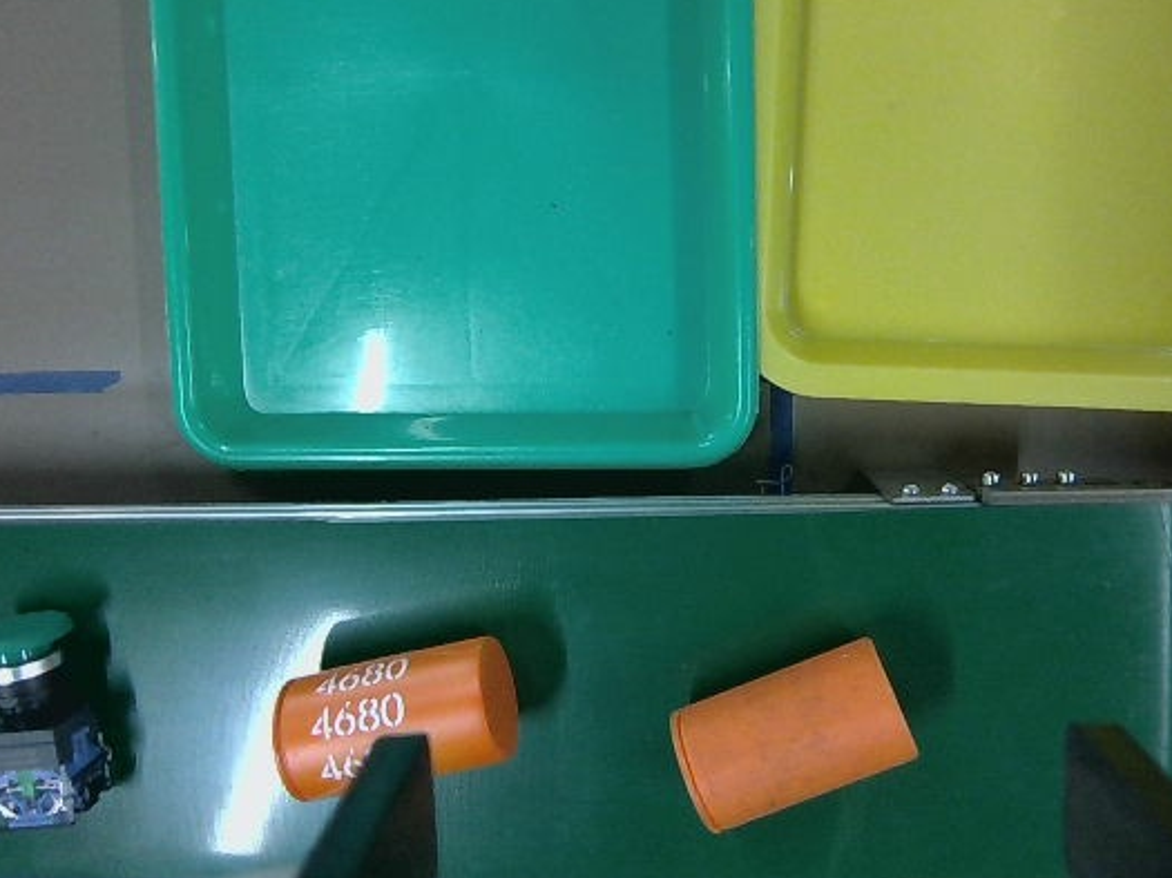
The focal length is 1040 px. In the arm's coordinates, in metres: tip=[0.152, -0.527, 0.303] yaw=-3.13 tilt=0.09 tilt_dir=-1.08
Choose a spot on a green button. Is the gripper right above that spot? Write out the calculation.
Green button: at (18, 640)
Spot straight below the gripper: (726, 510)
Error right in the image ≈ -0.274 m
Error up in the image ≈ -0.044 m
Image right, in the arm's axes = (cos(yaw), sin(yaw)) = (cos(-3.13), sin(-3.13)) = (-1.000, -0.012)
Image up, in the arm's axes = (-sin(yaw), cos(yaw)) = (0.012, -1.000)
Move = error right * image right + error up * image up = -0.274 * (-1.000, -0.012) + (-0.044) * (0.012, -1.000) = (0.273, 0.047) m
Target = tip + move = (0.152, -0.527) + (0.273, 0.047) = (0.425, -0.480) m
Distance to move = sqrt(0.273^2 + 0.047^2) = 0.277 m
Lined up (within 0.02 m)? 0.277 >= 0.02, so no
